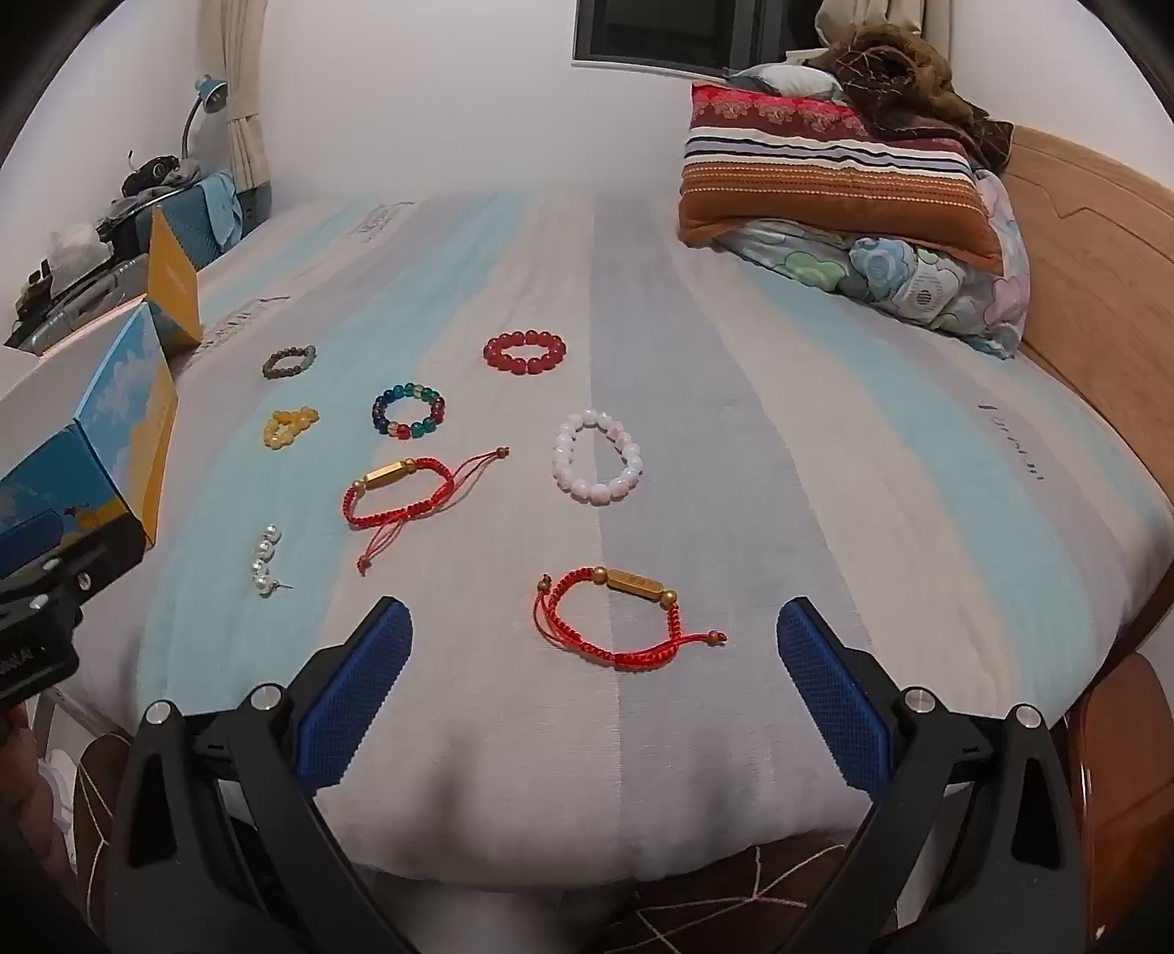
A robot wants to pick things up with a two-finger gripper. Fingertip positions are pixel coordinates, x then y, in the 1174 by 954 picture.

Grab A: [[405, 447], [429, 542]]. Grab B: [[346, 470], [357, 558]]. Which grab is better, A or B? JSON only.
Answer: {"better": "A", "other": "slips"}

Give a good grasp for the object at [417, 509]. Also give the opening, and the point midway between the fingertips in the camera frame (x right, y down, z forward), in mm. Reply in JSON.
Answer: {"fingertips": [[335, 528], [448, 459]], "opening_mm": 88, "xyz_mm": [-128, 9, 261]}

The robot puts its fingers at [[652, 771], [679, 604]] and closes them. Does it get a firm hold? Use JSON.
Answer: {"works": false, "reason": "slips"}

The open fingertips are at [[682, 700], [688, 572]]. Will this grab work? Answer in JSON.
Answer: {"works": false, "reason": "slips"}

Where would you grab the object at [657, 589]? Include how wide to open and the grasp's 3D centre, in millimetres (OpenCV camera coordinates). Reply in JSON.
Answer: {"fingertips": [[599, 685], [629, 559]], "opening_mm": 74, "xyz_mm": [8, 69, 215]}

